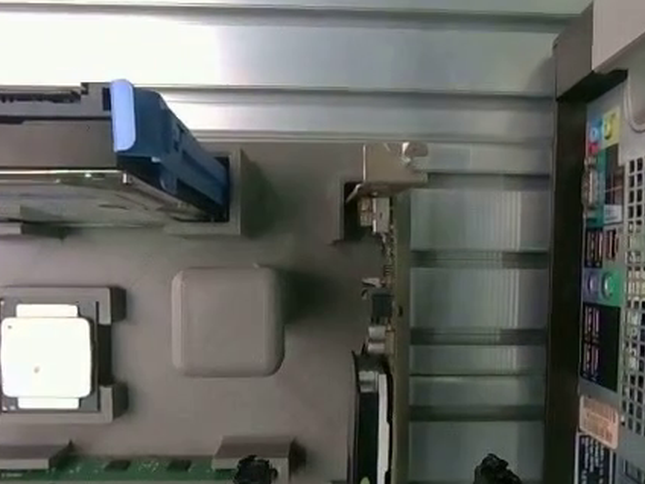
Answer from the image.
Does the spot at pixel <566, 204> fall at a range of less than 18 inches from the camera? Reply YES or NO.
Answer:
YES
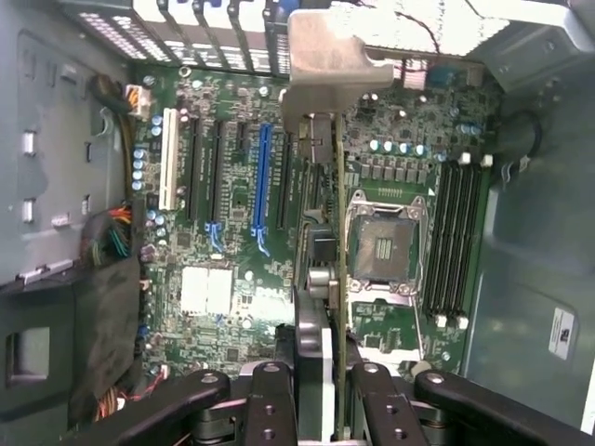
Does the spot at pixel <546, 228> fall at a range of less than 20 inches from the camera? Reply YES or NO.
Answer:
YES
